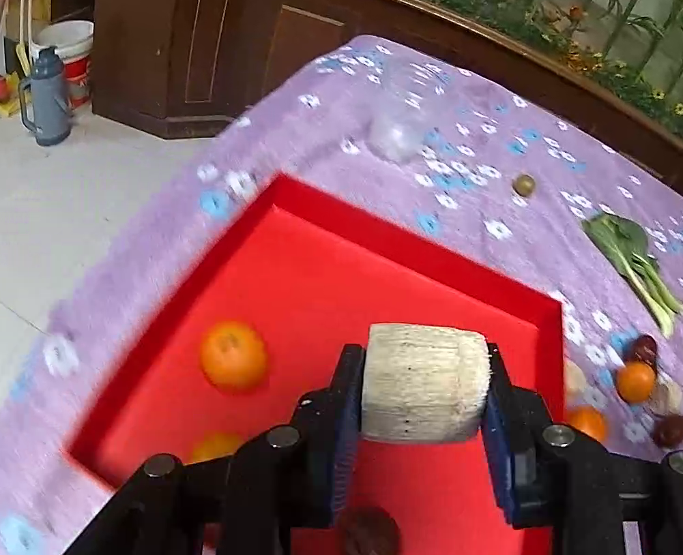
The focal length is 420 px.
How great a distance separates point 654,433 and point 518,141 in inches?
16.33

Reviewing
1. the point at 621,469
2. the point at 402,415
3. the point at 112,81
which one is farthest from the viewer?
the point at 112,81

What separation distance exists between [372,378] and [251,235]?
0.212 metres

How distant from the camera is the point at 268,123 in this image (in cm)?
37.3

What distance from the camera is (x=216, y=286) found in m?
0.258

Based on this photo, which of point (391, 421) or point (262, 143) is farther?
point (262, 143)

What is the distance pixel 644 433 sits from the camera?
0.257 m

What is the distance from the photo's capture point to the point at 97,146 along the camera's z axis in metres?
1.353

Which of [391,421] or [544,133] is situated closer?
[391,421]

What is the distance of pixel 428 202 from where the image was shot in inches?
14.74

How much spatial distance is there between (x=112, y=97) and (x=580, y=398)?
1.759m

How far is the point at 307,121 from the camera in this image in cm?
39.0

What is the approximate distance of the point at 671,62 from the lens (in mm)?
978

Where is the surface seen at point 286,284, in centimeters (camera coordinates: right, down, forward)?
(-3.6, 0.5, 27.4)

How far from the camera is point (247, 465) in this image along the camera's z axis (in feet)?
0.248

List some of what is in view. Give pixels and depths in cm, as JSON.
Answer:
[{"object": "red tray", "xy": [423, 258], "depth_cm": 29.9}, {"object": "wooden cabinet", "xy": [205, 39], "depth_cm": 123.7}, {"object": "dark brown fruit", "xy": [372, 547], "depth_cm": 16.0}]

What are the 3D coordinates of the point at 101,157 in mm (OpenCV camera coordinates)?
(-907, -411, 1323)

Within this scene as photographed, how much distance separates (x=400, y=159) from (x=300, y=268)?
183 mm
